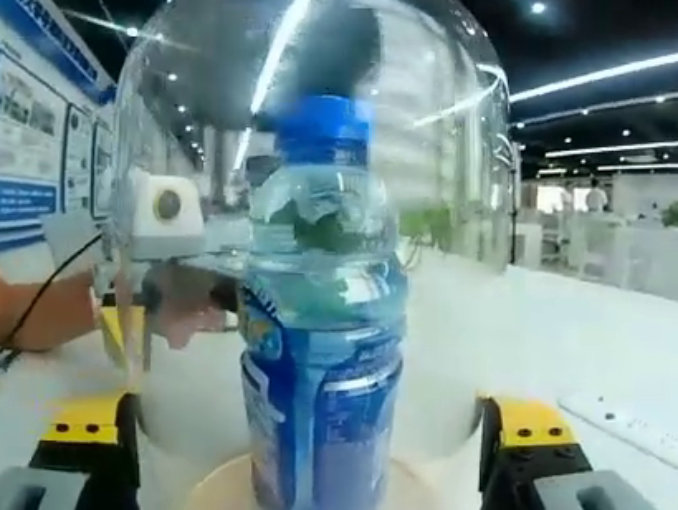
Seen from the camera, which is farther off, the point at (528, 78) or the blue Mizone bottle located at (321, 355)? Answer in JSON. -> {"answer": "point at (528, 78)"}
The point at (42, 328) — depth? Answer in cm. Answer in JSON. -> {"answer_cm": 30.7}
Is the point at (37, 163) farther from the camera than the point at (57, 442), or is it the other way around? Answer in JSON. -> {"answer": "point at (37, 163)"}
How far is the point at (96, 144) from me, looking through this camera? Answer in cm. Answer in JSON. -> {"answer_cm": 294.8}
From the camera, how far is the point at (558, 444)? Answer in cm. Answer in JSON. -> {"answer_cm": 6.9}
